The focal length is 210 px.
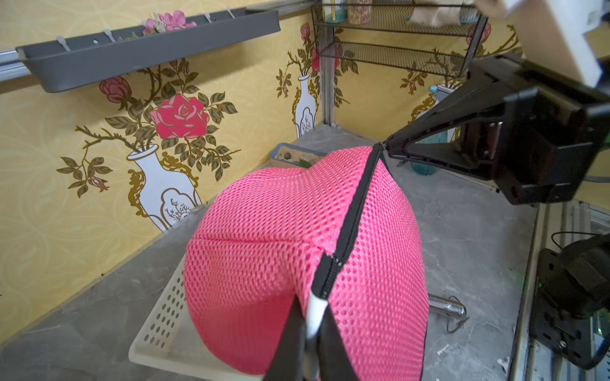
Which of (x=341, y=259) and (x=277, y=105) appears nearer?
(x=341, y=259)

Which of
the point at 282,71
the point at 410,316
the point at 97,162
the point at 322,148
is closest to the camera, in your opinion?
the point at 410,316

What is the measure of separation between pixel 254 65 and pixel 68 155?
46.5 centimetres

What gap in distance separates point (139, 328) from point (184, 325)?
92 millimetres

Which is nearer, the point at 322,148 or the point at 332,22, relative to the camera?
the point at 332,22

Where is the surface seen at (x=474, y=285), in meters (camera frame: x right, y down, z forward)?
(0.338, 0.191, 0.428)

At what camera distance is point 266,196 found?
14.8 centimetres

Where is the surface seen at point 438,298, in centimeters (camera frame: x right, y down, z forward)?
(24.1, 19.4, 38.8)

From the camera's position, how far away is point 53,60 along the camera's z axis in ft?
0.819

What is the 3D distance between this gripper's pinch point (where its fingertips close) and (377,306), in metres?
0.046

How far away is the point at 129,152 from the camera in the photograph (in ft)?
1.566

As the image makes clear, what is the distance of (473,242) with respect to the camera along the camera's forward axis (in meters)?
0.494

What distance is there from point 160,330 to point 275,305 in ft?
1.321

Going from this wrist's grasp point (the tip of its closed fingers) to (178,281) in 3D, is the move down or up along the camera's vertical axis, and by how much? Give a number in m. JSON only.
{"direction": "down", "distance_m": 0.124}

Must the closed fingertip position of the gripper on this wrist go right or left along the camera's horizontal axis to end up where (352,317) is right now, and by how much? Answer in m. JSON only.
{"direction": "right", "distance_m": 0.022}

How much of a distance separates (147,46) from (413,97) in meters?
0.703

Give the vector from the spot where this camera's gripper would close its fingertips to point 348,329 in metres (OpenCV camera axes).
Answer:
(0.020, 0.014, 0.006)

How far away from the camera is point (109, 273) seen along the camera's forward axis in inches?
20.01

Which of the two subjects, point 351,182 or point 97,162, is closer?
point 351,182

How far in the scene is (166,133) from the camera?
0.519 metres

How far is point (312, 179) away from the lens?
6.06 inches

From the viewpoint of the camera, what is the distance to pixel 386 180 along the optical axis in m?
0.171

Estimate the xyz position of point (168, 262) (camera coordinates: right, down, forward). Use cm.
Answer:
(-33.5, 17.6, 51.5)

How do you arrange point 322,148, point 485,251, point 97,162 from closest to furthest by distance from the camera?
point 97,162, point 485,251, point 322,148

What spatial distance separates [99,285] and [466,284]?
802 mm

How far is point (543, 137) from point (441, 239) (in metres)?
0.444

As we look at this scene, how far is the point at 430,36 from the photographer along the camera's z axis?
0.580 m
